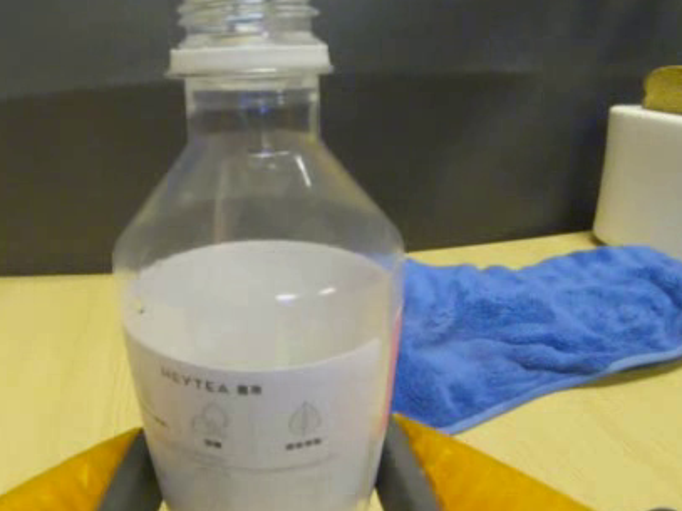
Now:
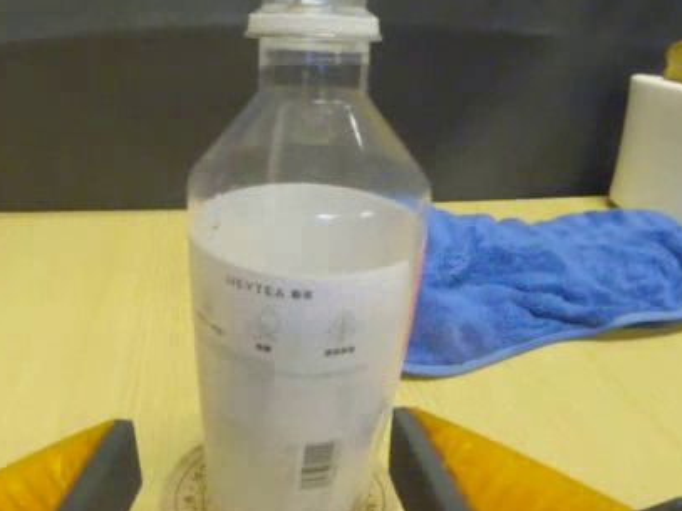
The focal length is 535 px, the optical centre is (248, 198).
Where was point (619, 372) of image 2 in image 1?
[617, 419]
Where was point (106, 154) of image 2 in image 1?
[74, 215]
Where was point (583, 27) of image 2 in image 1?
[558, 60]
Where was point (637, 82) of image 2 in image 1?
[616, 114]
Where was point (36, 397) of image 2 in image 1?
[11, 477]
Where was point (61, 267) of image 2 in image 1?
[31, 334]
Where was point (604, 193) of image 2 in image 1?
[587, 229]
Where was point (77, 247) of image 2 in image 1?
[48, 312]
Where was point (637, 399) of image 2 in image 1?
[637, 446]
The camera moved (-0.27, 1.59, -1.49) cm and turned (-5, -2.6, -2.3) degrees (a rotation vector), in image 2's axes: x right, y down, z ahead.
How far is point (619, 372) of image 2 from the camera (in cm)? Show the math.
Match in image 1: (617, 419)
Lens distortion: too large to triangulate
Depth ≈ 24.9 cm
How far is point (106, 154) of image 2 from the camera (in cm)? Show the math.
Match in image 1: (74, 215)
Lens distortion: too large to triangulate
Depth ≈ 47.3 cm
